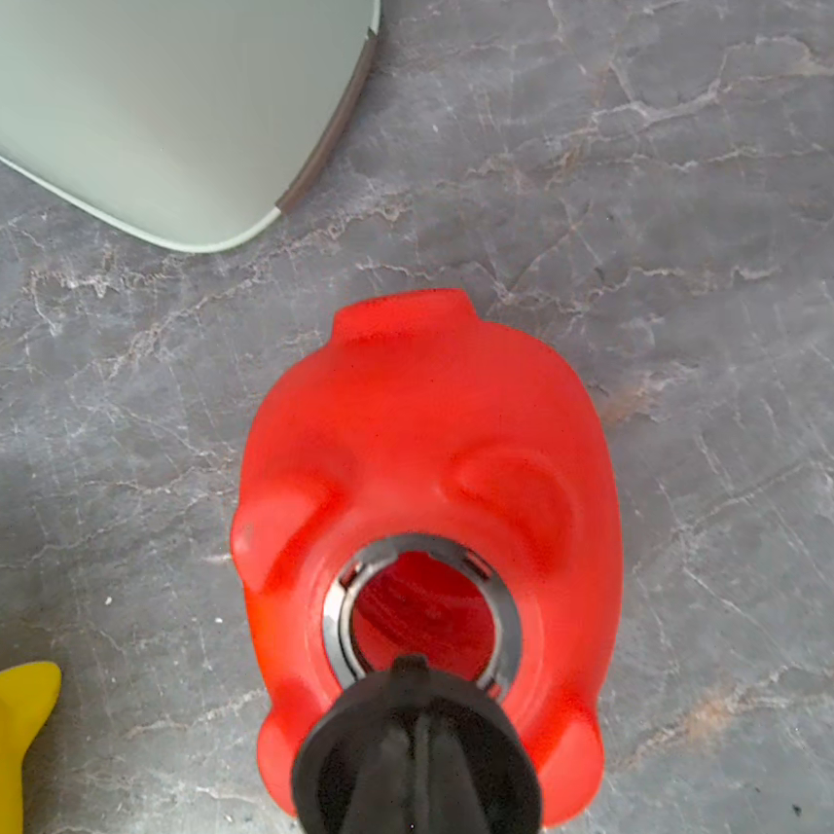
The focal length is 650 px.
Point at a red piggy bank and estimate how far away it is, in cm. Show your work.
Pixel: (425, 521)
Edges: (230, 543), (622, 564)
Span in pixels = sqrt((622 - 230)**2 + (564 - 543)**2) = 393 px
Physical span ~ 8.9 cm
Distance from the camera = focal length * physical span / span in pixels = 650 * 8.9 / 393 = 14.7 cm
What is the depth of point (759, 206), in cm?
23.2
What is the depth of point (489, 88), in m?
0.253
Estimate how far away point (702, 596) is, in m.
0.222
